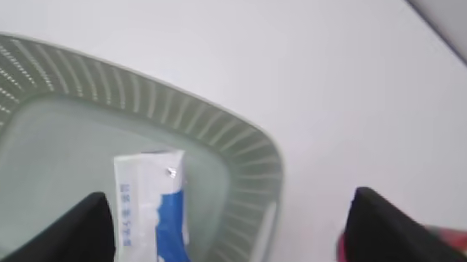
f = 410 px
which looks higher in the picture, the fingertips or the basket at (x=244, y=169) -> The basket at (x=244, y=169)
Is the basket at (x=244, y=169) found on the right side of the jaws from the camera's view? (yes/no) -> Yes
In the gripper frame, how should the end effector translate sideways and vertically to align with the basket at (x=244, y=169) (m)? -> Right by 0.012 meters, down by 0.085 meters
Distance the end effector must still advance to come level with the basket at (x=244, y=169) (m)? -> Approximately 0.185 meters
